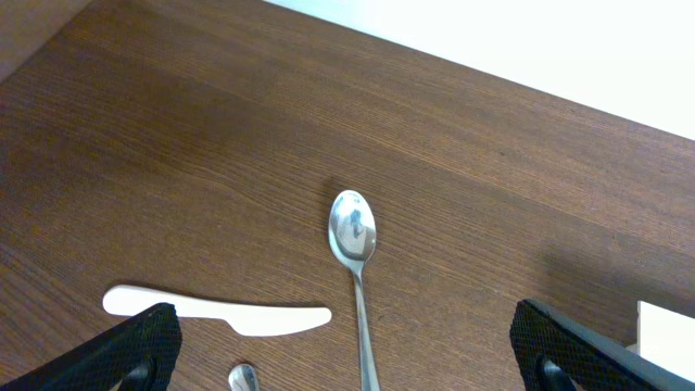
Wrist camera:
To center the gripper on the white knife seen at (256, 320), go left or right?

Left.

What is the separation between the fingertips and the spoon seen at (351, 222), in cm? A rough figure will do.

Approximately 20 cm.

Tell me the along-axis distance from the gripper's tips to the white knife seen at (256, 320). Measure in cm. A rough figure will do.

Approximately 13 cm.

